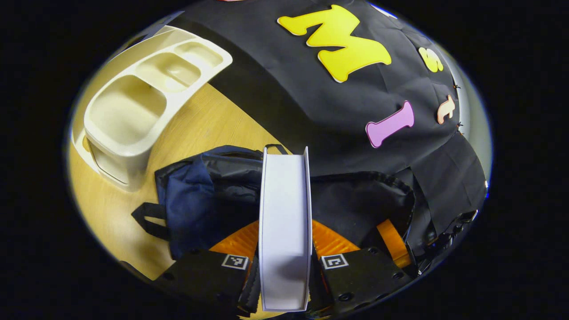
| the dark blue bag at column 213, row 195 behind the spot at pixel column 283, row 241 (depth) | 12.3 cm. |
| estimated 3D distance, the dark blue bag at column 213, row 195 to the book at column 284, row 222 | 16.8 cm. |
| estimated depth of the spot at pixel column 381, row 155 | 55.8 cm. |
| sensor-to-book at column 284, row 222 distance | 10.2 cm. |
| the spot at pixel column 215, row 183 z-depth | 22.7 cm. |
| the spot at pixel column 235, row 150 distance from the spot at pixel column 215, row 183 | 11.3 cm. |
